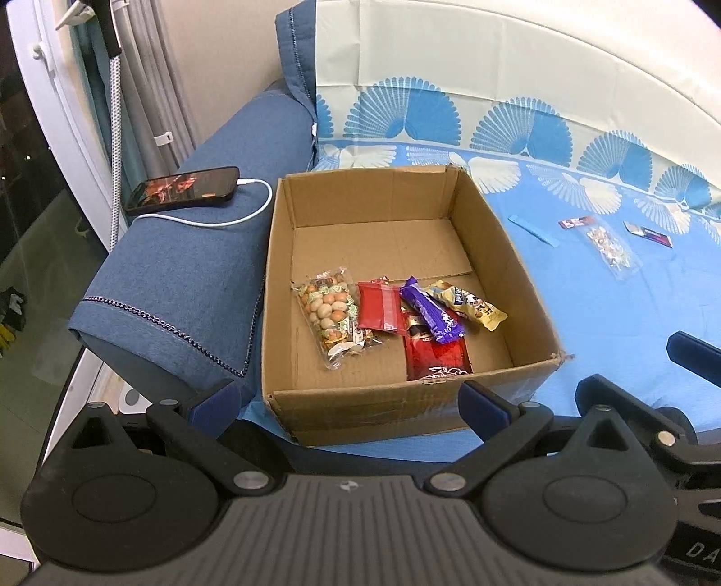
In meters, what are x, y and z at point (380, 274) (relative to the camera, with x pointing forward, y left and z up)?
(0.479, -0.041, 0.037)

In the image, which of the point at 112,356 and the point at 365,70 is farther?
the point at 365,70

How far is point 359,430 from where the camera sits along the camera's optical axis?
331 mm

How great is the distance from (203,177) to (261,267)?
6.00 inches

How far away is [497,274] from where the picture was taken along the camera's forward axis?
0.404 metres

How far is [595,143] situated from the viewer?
2.026ft

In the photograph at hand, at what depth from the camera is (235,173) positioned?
1.363 ft

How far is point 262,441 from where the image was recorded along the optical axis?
0.355m

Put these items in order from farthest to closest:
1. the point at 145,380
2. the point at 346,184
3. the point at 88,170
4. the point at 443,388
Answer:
the point at 88,170 > the point at 346,184 > the point at 145,380 > the point at 443,388

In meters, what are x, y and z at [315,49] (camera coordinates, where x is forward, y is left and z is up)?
(0.580, 0.080, 0.551)

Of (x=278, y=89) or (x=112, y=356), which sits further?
(x=278, y=89)

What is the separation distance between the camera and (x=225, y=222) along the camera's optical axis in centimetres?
38.1

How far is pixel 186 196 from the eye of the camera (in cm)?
38.4

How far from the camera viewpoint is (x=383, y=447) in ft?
1.181

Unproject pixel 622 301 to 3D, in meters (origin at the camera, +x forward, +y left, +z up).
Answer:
(0.453, -0.480, -0.002)

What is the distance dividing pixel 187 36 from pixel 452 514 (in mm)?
1187

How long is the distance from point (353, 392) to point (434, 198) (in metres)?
0.372

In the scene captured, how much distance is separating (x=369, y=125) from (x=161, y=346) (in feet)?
2.150

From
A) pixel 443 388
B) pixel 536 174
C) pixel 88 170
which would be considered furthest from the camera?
pixel 88 170

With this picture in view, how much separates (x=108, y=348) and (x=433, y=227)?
1.630 feet

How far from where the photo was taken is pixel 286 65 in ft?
2.000

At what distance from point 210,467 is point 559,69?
0.897m

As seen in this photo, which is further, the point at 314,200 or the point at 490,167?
the point at 490,167
